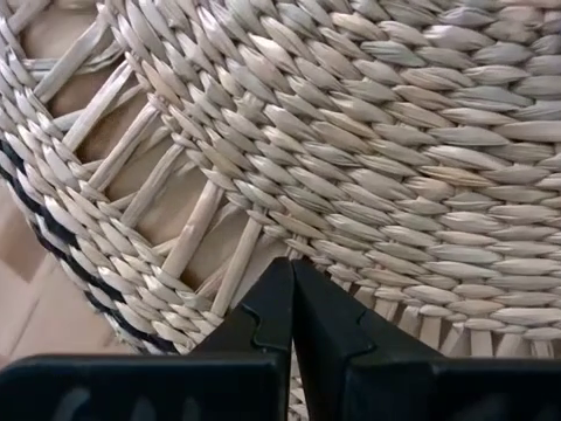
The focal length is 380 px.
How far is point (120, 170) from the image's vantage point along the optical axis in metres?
0.102

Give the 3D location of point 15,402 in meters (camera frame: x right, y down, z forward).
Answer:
(-0.024, 0.018, 0.033)

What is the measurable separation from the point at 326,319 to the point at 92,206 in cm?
7.3

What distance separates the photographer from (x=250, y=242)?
0.097 m

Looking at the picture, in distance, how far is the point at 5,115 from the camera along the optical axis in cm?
10.3

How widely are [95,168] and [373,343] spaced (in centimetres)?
8.4

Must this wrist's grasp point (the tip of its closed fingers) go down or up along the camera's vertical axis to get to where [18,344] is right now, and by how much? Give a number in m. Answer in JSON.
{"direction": "down", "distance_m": 0.027}

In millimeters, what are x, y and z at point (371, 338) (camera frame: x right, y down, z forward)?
(15, 21, 63)

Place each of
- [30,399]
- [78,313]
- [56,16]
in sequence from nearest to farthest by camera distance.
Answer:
[30,399] → [56,16] → [78,313]

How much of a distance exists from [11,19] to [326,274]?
0.351 feet

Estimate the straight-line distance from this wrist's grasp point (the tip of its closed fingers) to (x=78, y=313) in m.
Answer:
0.072

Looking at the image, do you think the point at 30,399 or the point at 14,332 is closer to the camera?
the point at 30,399

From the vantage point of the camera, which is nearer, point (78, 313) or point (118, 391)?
point (118, 391)

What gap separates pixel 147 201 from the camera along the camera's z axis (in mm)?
102

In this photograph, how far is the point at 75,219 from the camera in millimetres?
105

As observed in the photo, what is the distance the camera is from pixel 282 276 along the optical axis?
0.089 meters

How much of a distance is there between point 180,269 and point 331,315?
0.160 feet

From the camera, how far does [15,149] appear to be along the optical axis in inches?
4.08

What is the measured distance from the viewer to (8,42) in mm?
98

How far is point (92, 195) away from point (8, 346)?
0.075m

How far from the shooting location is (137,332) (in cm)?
11.0

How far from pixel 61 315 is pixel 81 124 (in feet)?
0.209

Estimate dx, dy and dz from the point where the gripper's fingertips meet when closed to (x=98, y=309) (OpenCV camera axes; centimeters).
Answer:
(-6.1, 1.0, 0.3)

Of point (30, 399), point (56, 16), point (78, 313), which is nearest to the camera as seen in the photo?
point (30, 399)

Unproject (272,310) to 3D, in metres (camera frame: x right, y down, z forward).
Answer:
(-0.002, 0.019, 0.072)

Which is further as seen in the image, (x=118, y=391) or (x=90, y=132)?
(x=90, y=132)
